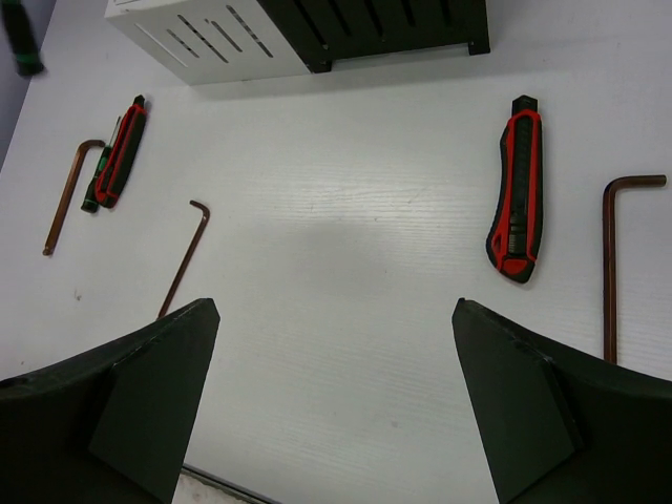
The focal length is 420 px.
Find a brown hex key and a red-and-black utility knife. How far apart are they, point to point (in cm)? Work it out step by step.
Brown hex key: at (641, 181), depth ≈ 30.7 cm
Red-and-black utility knife: at (515, 238), depth ≈ 32.0 cm
Gap across the image ≈ 9.9 cm
Depth gap = 32.0 − 30.7 = 1.3 cm
Distance = √(gap across the image² + depth gap²) = √(9.9² + 1.3²) = 10.0 cm
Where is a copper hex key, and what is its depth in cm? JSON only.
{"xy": [202, 207], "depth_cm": 48.4}
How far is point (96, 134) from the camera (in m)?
0.605
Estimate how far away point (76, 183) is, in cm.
59.7
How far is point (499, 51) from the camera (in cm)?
38.1
